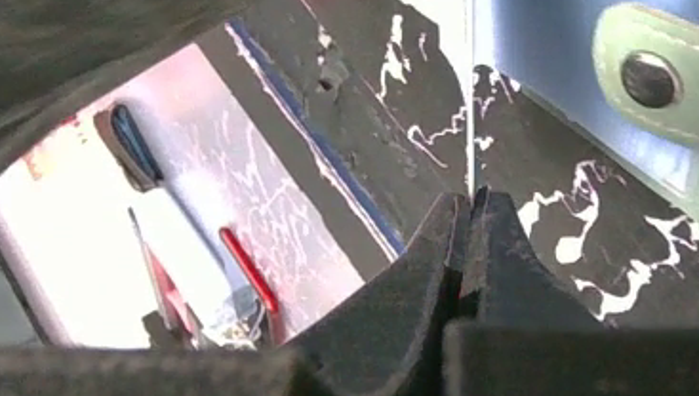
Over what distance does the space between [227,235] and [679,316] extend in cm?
44.8

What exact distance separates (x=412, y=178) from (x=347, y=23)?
0.185ft

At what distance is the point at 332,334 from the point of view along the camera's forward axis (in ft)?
0.276

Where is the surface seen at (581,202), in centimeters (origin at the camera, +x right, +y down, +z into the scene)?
(5.7, 0.1, 19.8)

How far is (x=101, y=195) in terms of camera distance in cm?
89.8

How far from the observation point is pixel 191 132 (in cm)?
55.5

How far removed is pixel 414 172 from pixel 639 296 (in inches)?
4.01

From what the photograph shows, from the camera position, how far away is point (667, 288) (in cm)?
18.4

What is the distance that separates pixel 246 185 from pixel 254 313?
0.603 ft

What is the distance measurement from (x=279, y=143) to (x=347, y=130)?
0.271ft

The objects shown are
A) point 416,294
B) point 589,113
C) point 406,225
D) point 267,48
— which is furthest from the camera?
point 267,48

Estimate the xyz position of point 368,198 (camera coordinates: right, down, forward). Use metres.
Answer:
(0.008, 0.000, 0.331)

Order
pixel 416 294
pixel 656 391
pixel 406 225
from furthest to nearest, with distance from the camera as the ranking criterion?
pixel 406 225, pixel 416 294, pixel 656 391

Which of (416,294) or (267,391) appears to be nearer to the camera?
(267,391)

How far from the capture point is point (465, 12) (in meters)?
0.183

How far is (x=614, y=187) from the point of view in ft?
0.605

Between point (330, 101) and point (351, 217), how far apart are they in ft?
0.189

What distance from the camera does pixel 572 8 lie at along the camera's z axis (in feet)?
0.495

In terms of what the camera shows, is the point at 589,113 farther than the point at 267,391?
Yes

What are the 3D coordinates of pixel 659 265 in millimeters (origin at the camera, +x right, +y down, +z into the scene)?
(71, 16, 183)

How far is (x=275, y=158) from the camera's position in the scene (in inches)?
16.17

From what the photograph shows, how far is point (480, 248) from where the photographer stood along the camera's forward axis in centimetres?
10.9

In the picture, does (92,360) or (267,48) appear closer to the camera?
(92,360)
